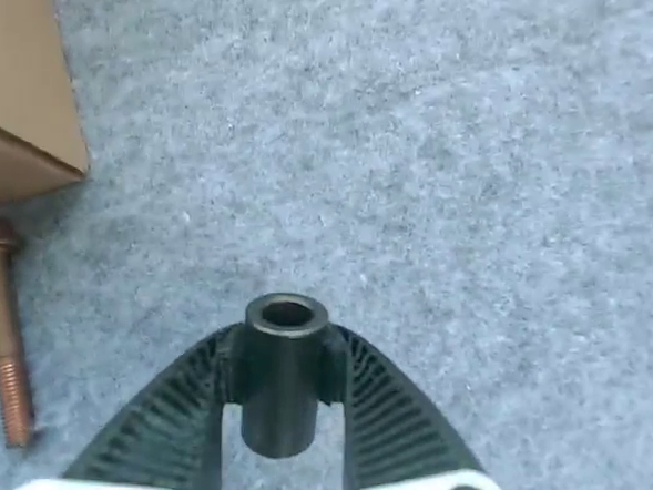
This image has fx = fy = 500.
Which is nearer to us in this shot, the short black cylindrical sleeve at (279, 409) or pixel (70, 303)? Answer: short black cylindrical sleeve at (279, 409)
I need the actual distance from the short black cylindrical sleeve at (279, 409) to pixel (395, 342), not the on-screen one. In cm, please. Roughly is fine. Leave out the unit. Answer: 5
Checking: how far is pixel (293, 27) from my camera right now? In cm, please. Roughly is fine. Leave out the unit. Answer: 18
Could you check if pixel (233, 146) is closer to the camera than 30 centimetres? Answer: yes
